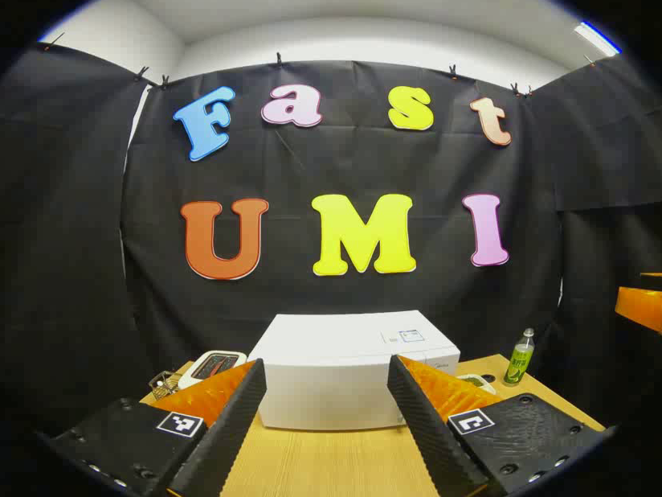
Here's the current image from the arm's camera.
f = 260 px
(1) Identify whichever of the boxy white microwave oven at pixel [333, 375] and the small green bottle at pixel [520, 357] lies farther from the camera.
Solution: The small green bottle.
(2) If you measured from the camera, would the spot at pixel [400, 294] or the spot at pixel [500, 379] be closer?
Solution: The spot at pixel [500, 379].
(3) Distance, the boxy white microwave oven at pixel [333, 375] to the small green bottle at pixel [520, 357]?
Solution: 19.5 in.
